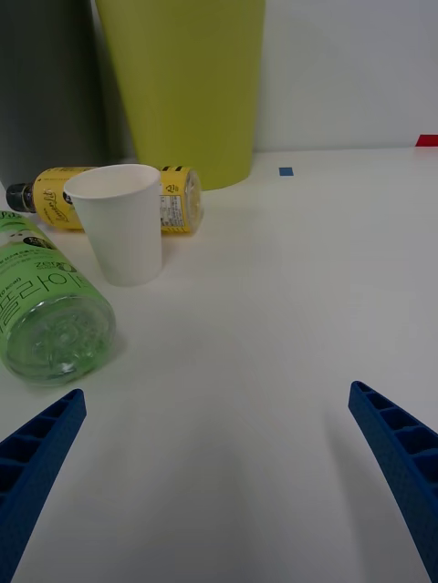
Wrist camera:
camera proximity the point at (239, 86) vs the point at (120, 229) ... point at (120, 229)
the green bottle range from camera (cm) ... 18
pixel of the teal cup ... no teal cup visible
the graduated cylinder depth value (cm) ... no graduated cylinder in this image
